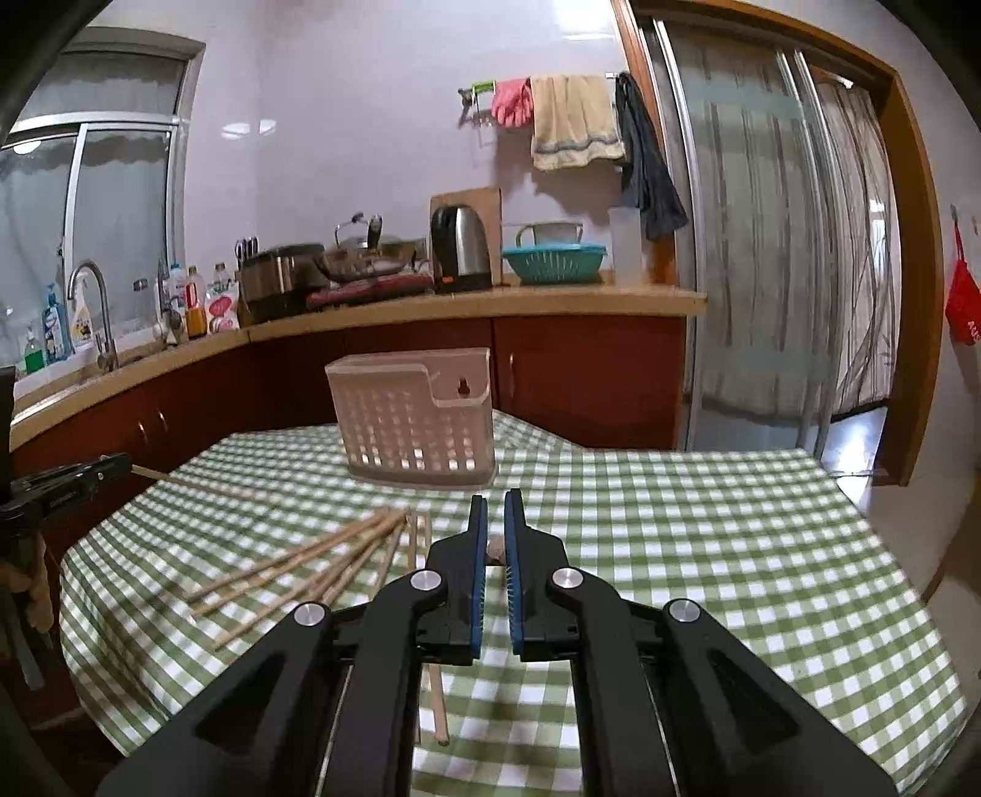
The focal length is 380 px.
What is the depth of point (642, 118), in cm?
82.2
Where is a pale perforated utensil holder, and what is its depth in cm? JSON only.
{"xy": [414, 413], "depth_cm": 39.0}
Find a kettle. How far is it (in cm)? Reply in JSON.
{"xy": [461, 266], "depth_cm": 85.7}
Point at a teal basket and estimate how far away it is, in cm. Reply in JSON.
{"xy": [546, 264], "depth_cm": 92.3}
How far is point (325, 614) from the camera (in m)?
0.063
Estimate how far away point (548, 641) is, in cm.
6.4
